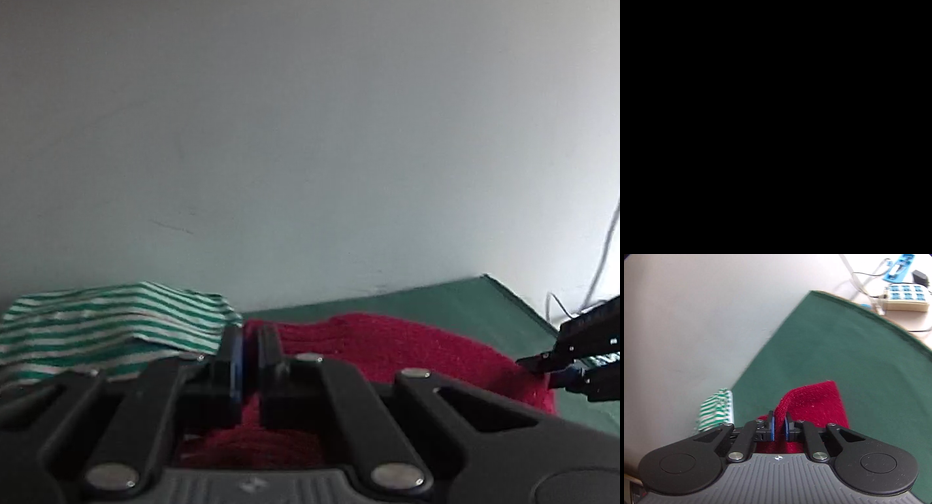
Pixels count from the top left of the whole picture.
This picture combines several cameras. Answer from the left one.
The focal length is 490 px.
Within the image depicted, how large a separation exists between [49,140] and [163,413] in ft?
1.736

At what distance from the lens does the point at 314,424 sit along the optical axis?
98mm

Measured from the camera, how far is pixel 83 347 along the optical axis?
1.394ft

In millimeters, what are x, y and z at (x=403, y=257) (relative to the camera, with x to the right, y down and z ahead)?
(144, 10, 742)

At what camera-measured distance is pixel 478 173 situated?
0.724 metres

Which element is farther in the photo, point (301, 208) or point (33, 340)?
point (301, 208)

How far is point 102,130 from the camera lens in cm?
52.0

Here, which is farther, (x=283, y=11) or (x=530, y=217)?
(x=530, y=217)

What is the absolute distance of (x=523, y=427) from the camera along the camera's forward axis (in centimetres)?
7.7

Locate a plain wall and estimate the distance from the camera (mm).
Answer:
(175, 42), 507 mm

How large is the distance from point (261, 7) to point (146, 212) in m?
0.286

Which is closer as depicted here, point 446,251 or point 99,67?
point 99,67

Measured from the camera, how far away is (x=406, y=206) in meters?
0.706

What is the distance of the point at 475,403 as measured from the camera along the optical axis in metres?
0.086

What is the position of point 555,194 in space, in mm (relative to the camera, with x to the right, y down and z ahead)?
(440, -95, 796)

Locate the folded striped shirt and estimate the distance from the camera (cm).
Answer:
[111,328], 44.4 cm

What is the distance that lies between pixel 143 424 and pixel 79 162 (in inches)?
20.86

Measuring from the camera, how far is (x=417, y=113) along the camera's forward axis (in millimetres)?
647

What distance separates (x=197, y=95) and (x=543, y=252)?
67.0 cm
